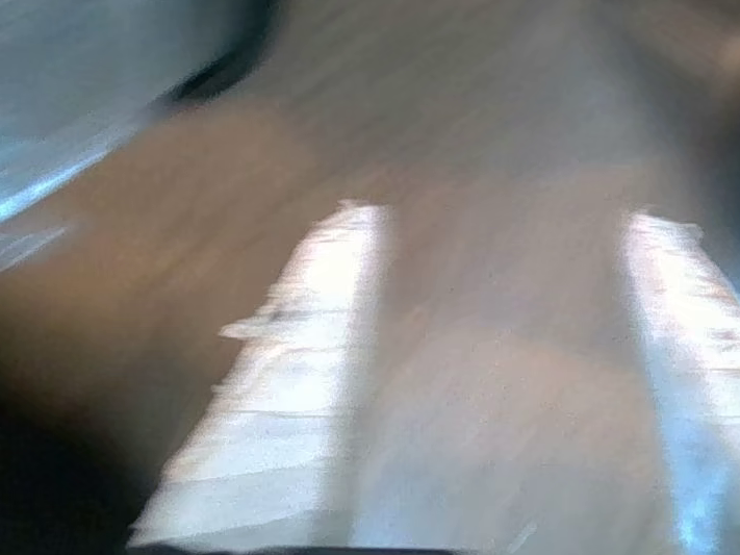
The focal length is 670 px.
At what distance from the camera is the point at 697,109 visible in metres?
0.453

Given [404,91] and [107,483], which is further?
[107,483]

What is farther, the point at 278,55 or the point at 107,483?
the point at 107,483

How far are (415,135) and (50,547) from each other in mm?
436

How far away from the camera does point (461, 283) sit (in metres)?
0.557

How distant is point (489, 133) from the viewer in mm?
494

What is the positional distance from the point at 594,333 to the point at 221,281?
32.9cm

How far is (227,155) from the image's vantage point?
1.816 feet

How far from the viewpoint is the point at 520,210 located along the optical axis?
516 millimetres

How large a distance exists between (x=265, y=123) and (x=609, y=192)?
0.889 feet

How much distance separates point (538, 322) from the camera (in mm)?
557

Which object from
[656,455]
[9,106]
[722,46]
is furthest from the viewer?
[656,455]

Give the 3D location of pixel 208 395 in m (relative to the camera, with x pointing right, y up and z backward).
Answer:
(-0.154, -0.113, -0.672)

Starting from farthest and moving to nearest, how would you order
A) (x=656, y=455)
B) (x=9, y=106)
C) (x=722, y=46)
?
1. (x=656, y=455)
2. (x=722, y=46)
3. (x=9, y=106)

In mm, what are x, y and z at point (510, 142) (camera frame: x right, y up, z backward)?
(106, 102, -493)

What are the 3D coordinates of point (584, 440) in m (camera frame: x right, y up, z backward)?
(0.193, -0.147, -0.587)

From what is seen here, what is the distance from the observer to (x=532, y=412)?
1.935 feet

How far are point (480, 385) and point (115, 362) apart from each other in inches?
14.02

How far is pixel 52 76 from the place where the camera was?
24.1 cm

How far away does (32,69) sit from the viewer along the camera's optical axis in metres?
0.234

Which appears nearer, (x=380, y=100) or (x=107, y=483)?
(x=380, y=100)

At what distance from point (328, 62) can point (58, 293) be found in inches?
13.64

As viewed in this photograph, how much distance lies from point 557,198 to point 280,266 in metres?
0.241
